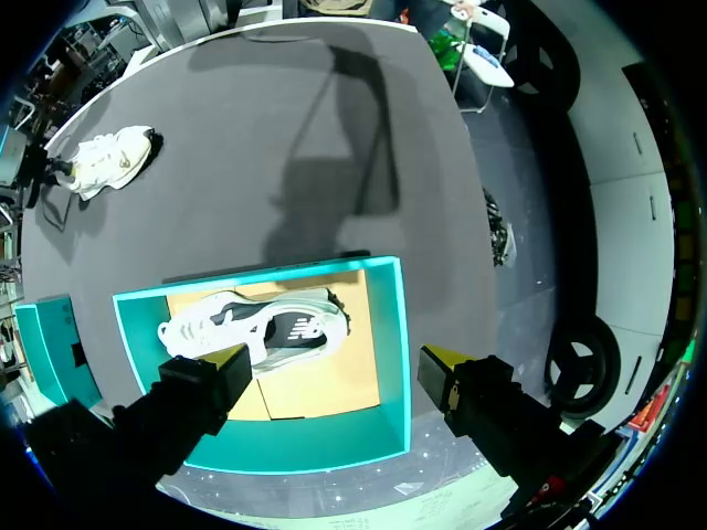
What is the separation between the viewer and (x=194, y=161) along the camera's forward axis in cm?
32.8

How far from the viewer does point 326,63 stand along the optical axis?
35.7 centimetres

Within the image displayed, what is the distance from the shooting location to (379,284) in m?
0.313

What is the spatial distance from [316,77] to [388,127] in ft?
0.598

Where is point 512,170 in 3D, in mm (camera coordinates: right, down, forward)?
(1218, -688, 1297)

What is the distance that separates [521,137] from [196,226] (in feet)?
7.284

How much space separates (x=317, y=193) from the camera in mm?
366

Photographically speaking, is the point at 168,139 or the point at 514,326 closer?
the point at 168,139

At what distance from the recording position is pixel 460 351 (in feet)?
1.378

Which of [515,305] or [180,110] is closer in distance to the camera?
[180,110]

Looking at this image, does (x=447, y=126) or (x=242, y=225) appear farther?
(x=447, y=126)

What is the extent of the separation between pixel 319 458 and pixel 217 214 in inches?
16.64

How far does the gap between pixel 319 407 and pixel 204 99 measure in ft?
2.119

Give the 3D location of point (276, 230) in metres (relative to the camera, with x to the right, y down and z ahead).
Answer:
(-0.110, -0.054, 0.358)

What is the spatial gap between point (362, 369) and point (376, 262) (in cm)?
23.5

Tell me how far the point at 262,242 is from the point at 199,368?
1.012 feet

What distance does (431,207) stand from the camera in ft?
1.307

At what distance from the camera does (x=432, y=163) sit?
1.303 feet

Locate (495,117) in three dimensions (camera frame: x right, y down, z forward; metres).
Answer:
(1.160, -1.139, 1.270)

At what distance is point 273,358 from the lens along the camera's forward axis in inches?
11.21

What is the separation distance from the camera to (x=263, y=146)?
0.348 meters
